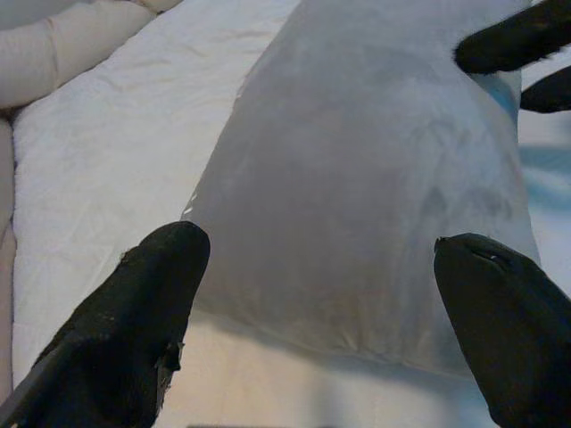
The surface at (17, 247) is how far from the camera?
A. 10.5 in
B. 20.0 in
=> B
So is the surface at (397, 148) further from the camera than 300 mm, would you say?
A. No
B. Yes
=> A
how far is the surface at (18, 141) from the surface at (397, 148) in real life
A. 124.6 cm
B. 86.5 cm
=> B
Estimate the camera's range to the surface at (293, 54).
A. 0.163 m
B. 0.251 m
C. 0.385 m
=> B
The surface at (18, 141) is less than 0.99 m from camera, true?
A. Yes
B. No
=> A
